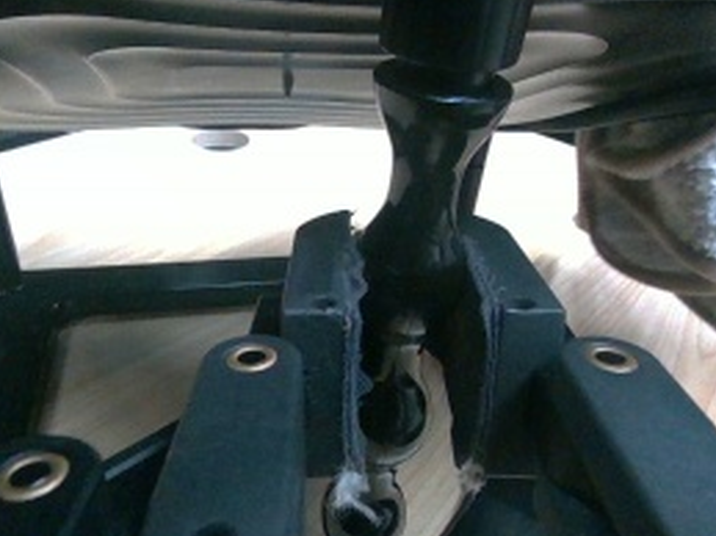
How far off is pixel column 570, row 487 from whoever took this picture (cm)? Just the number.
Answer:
7
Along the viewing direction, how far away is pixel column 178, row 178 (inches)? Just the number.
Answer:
17
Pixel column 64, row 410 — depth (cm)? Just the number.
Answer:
26
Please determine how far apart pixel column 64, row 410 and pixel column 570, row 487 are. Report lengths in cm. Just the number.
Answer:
25
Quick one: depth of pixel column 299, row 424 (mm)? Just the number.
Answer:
64
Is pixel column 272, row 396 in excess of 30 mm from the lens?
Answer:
yes
